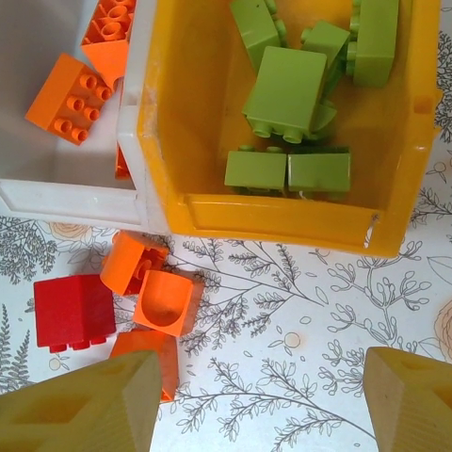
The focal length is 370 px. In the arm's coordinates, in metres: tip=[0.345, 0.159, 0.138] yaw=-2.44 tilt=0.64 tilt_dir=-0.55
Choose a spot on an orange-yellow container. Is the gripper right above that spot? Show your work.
Orange-yellow container: pixel (180, 113)
Where the gripper would land: (307, 320)
Offset right in the picture ≈ -0.052 m
Offset up in the picture ≈ 0.103 m
Picture right, in the arm's axes = (cos(yaw), sin(yaw)) = (cos(-2.44), sin(-2.44)) = (-0.764, -0.645)
Picture up, in the arm's axes = (-sin(yaw), cos(yaw)) = (0.645, -0.764)
Move = offset right × picture right + offset up × picture up = -0.052 × (-0.764, -0.645) + 0.103 × (0.645, -0.764) = (0.106, -0.045) m
Target = tip + move = (0.345, 0.159) + (0.106, -0.045) = (0.451, 0.114) m
Length of the move = √(0.106² + (-0.045)²) = 0.115 m
Lined up (within 0.02 m)? 0.115 ≥ 0.02, so no
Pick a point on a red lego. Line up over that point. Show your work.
Red lego: pixel (73, 311)
Where the gripper would land: (307, 320)
Offset right in the picture ≈ -0.130 m
Offset up in the picture ≈ 0.008 m
Picture right, in the arm's axes = (cos(yaw), sin(yaw)) = (cos(-2.44), sin(-2.44)) = (-0.764, -0.645)
Picture up, in the arm's axes = (-sin(yaw), cos(yaw)) = (0.645, -0.764)
Move = offset right × picture right + offset up × picture up = -0.130 × (-0.764, -0.645) + 0.008 × (0.645, -0.764) = (0.104, 0.078) m
Target = tip + move = (0.345, 0.159) + (0.104, 0.078) = (0.449, 0.237) m
Length of the move = √(0.104² + 0.078²) = 0.130 m
Lined up already (within 0.02 m)? 0.130 ≥ 0.02, so no
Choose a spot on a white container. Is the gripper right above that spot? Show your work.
White container: pixel (39, 193)
Where the gripper would land: (307, 320)
Offset right in the picture ≈ -0.147 m
Offset up in the picture ≈ 0.074 m
Picture right, in the arm's axes = (cos(yaw), sin(yaw)) = (cos(-2.44), sin(-2.44)) = (-0.764, -0.645)
Picture up, in the arm's axes = (-sin(yaw), cos(yaw)) = (0.645, -0.764)
Move = offset right × picture right + offset up × picture up = -0.147 × (-0.764, -0.645) + 0.074 × (0.645, -0.764) = (0.160, 0.038) m
Target = tip + move = (0.345, 0.159) + (0.160, 0.038) = (0.505, 0.197) m
Length of the move = √(0.160² + 0.038²) = 0.164 m
Lined up (within 0.02 m)? 0.164 ≥ 0.02, so no
